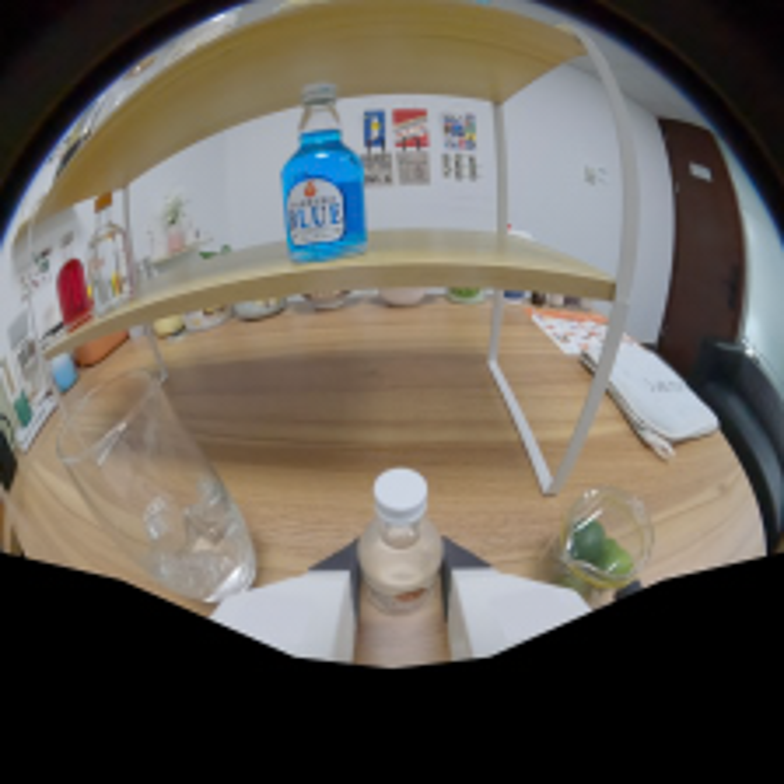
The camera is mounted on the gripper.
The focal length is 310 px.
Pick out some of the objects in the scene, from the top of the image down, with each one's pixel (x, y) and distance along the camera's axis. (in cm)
- blue liquid bottle: [323, 183], 10.5 cm
- wooden shelf: [393, 260], 11.6 cm
- glass with green limes: [463, 295], 53.9 cm
- glass with green limes: [607, 533], 11.6 cm
- green lime: [586, 540], 11.7 cm
- green lime: [614, 558], 10.3 cm

